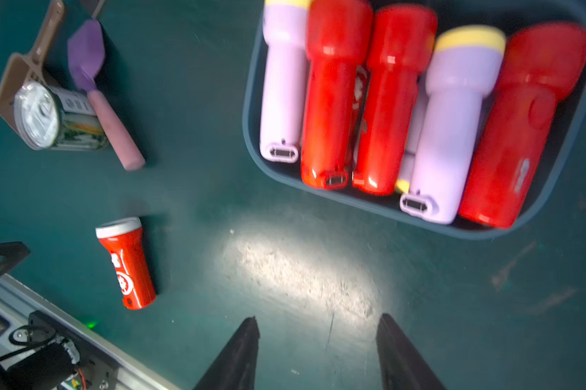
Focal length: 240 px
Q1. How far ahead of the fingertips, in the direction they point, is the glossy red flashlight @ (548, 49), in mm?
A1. ~109 millimetres

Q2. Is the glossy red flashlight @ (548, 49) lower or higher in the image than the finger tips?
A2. Higher

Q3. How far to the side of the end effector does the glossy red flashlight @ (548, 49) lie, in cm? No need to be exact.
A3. Right 14 centimetres

